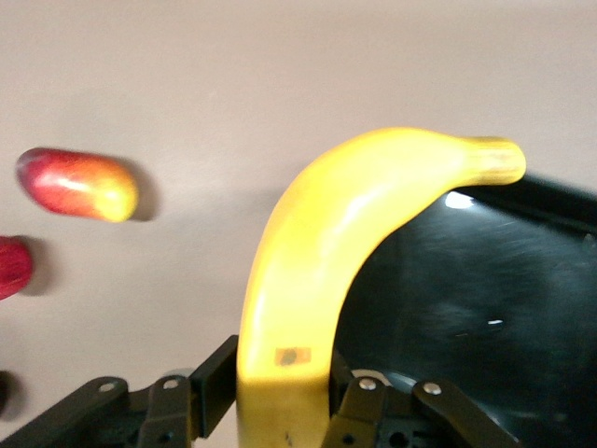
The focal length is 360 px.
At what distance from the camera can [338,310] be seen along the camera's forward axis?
12.7cm

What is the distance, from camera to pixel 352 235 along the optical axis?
12.1cm

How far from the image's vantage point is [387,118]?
0.334 m

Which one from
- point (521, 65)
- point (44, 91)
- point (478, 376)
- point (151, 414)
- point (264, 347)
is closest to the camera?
point (151, 414)

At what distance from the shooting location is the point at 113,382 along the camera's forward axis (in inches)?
4.52

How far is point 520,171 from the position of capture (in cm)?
13.5

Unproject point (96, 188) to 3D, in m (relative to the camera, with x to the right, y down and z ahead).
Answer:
(-0.188, -0.037, 0.330)

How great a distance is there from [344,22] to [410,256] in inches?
8.88

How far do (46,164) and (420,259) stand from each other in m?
0.357

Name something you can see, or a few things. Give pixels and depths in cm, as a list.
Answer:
- black box [486, 298]: 33.3 cm
- long yellow banana [317, 261]: 12.0 cm
- red-yellow mango [79, 185]: 32.8 cm

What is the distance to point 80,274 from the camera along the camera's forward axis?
1.293 feet

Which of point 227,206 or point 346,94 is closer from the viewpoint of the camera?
point 346,94

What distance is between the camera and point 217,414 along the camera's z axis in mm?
125

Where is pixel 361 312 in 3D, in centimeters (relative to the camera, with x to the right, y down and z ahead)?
(5.8, 8.2, 35.2)

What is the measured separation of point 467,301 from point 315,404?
25.7 centimetres

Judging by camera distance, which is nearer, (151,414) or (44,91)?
(151,414)

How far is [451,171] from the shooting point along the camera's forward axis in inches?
5.01

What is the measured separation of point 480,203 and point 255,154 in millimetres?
216
